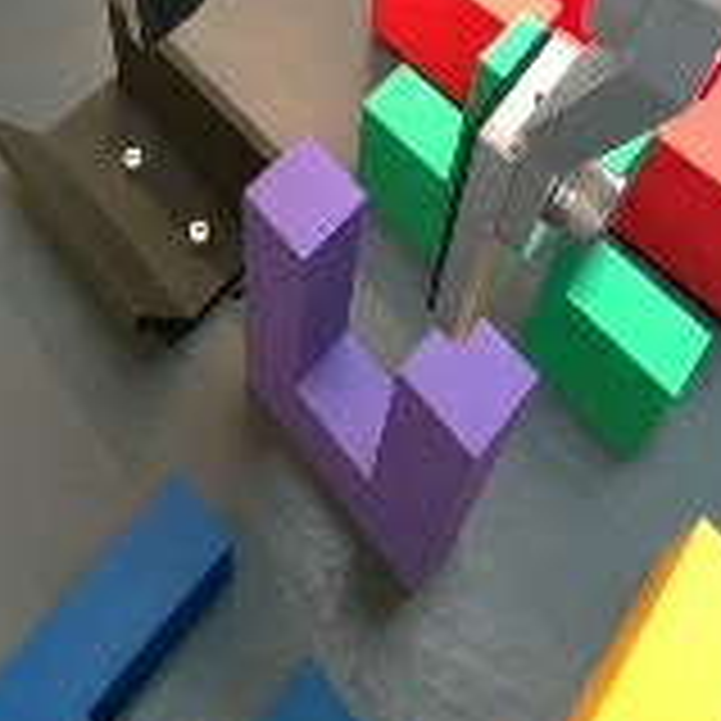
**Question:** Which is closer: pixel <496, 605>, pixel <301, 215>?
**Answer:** Between pixel <496, 605> and pixel <301, 215>, the one closer to the camera is pixel <301, 215>.

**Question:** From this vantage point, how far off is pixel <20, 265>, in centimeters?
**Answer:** Pixel <20, 265> lies at roughly 32.4cm from the camera.

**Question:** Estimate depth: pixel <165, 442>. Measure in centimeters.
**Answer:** The distance from the camera to pixel <165, 442> comes out to 30.1cm.

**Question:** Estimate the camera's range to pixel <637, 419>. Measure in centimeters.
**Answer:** Pixel <637, 419> lies at roughly 30.8cm from the camera.

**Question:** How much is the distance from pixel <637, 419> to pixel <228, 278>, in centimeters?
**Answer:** A straight line from pixel <637, 419> to pixel <228, 278> would be 18.1cm long.

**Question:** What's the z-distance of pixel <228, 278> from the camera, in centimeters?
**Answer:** Judging by eye, pixel <228, 278> is 32.8cm from the camera.

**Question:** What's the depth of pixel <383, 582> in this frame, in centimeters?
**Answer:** The camera sees pixel <383, 582> at a depth of 29.2cm.

